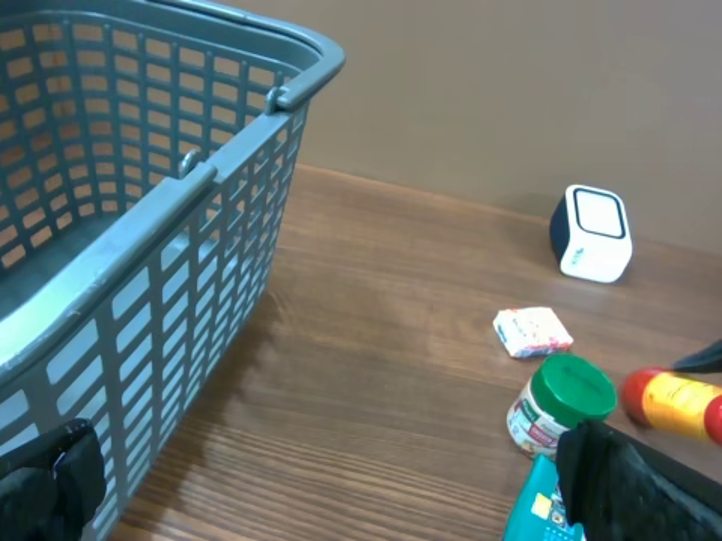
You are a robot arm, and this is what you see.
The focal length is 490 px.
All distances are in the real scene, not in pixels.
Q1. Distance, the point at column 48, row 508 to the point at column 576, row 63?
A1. roughly 76.6cm

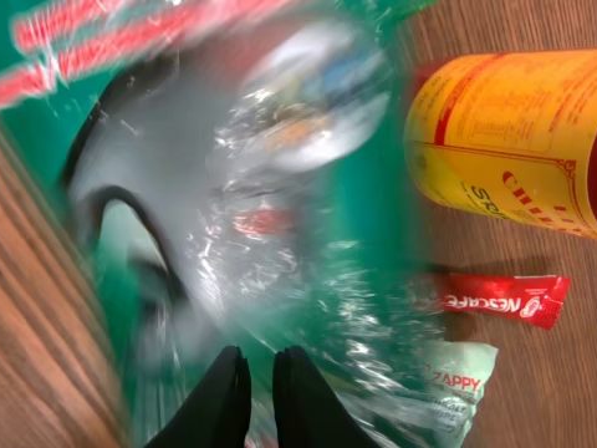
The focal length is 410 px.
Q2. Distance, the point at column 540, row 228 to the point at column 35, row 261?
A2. roughly 27.7cm

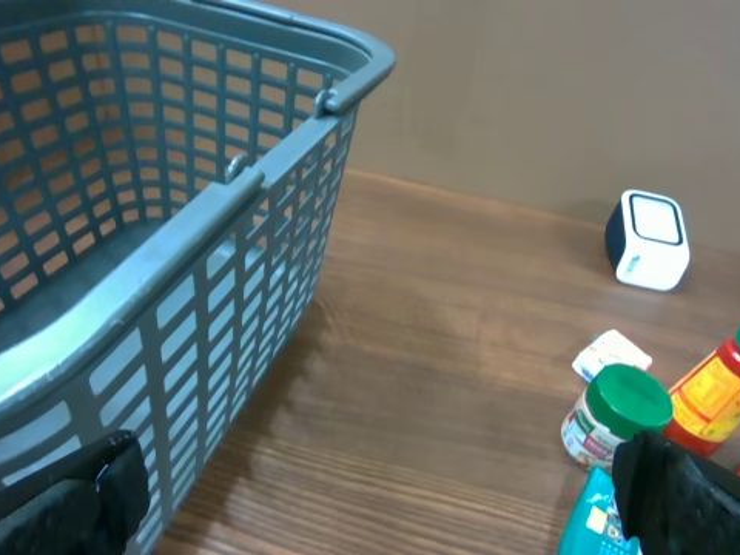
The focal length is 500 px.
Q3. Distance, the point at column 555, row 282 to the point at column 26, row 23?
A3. roughly 61.3cm

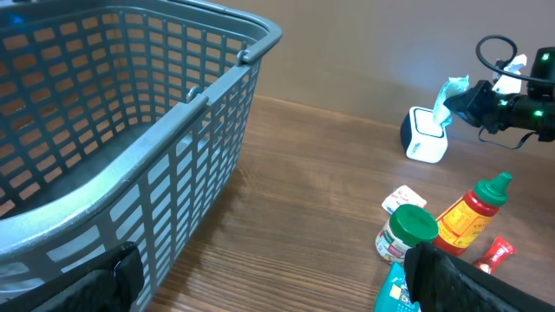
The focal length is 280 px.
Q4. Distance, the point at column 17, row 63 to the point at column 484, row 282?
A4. roughly 46.9cm

